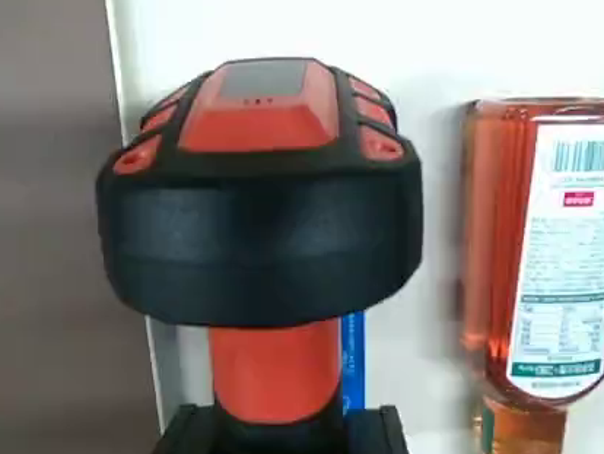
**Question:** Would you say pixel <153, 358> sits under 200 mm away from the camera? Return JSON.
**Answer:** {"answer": false}

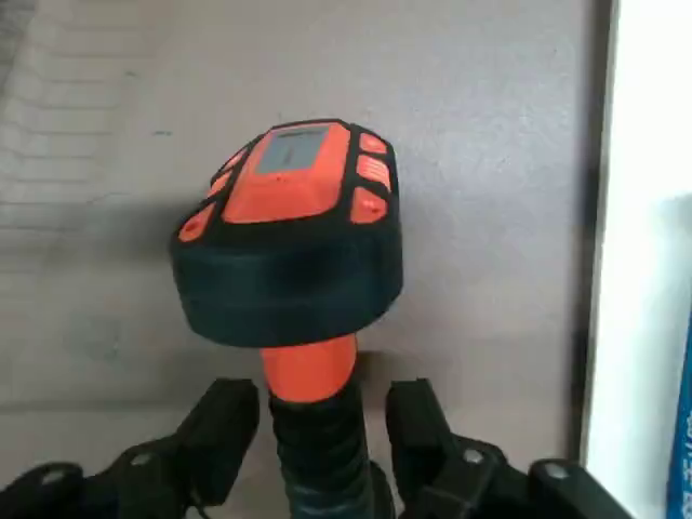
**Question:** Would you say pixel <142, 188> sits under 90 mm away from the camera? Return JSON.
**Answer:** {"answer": false}

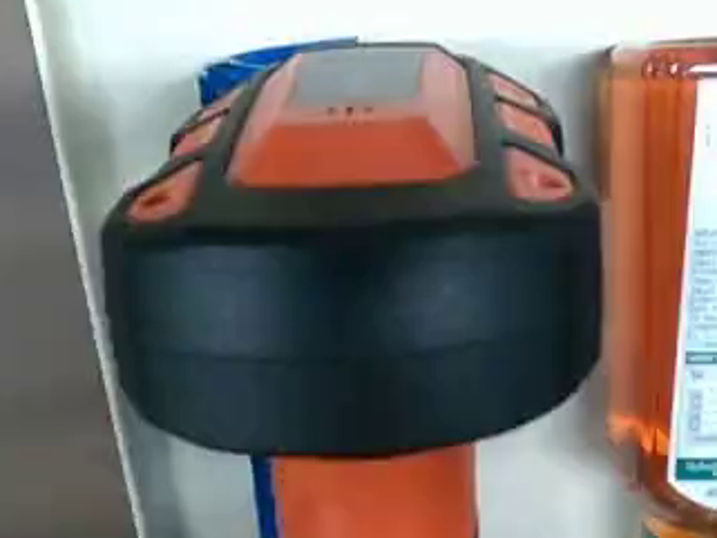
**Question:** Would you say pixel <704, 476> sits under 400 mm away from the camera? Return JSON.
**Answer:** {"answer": true}

